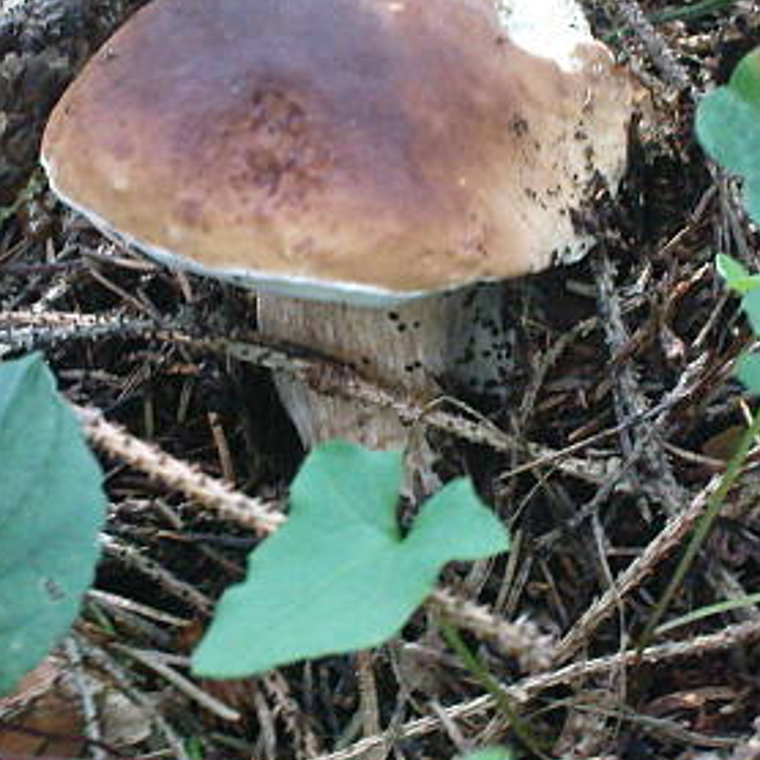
**Question:** Which is closer: the white mushroom stem at (373, 359), the green leaf cluster at (343, 564)?
**Answer:** the green leaf cluster

**Question:** width of the white mushroom stem at (373, 359)?
**Answer:** 3.4 cm

**Question:** Can u tell how long the green leaf cluster at (343, 564) is
**Answer:** 4.5 cm

**Question:** How far from the white mushroom stem at (373, 359) is the brown mushroom cap at (348, 113)?
**Answer:** 6.5 cm

**Question:** From where this photo was taken, how far away is the brown mushroom cap?
**Answer:** 29.7 cm

